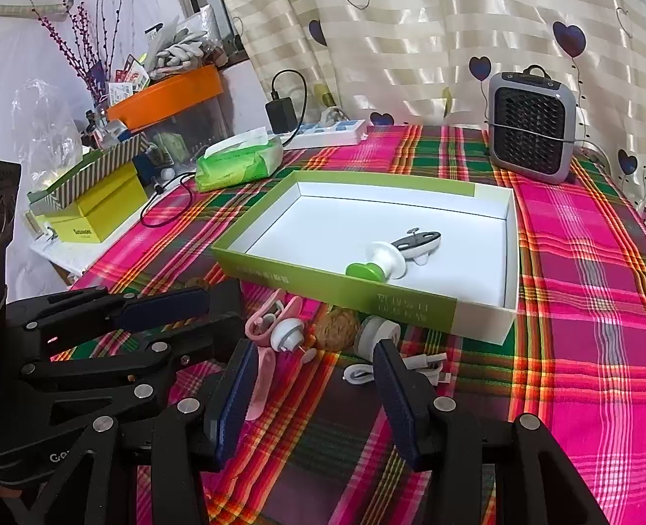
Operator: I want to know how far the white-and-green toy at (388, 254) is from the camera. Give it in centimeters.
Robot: around 22 cm
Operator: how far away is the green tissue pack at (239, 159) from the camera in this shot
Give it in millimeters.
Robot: around 431 mm
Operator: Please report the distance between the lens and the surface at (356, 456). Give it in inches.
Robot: around 5 in
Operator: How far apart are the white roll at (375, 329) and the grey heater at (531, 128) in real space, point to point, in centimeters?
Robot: around 32 cm
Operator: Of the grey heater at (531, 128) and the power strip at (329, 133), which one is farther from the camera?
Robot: the power strip
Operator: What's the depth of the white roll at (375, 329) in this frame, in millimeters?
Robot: around 167 mm
